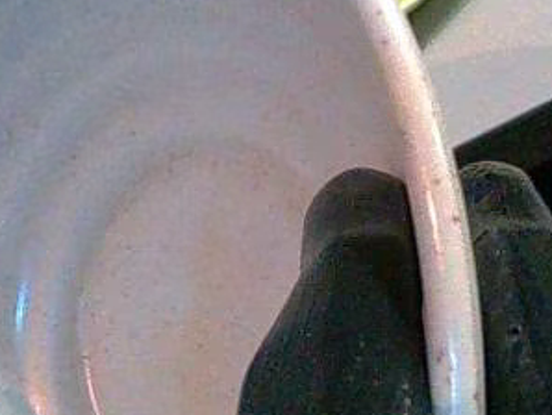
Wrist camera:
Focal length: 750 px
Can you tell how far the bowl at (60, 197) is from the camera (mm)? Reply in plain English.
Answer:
The distance between the lens and the bowl at (60, 197) is 161 mm.
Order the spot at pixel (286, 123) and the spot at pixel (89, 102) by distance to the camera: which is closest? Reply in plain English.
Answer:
Of the spot at pixel (286, 123) and the spot at pixel (89, 102), the camera is closer to the spot at pixel (286, 123).
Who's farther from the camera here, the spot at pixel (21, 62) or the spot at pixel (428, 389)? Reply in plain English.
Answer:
Ranking the spot at pixel (21, 62) and the spot at pixel (428, 389) by depth, the farther comes out as the spot at pixel (21, 62).
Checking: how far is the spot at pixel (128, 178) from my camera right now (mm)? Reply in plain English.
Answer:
The camera sees the spot at pixel (128, 178) at a depth of 156 mm.
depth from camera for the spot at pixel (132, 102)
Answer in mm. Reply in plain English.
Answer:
Measured from the camera, the spot at pixel (132, 102) is 149 mm away.
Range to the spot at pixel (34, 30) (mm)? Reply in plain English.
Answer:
From where the picture was taken, the spot at pixel (34, 30) is about 146 mm away.
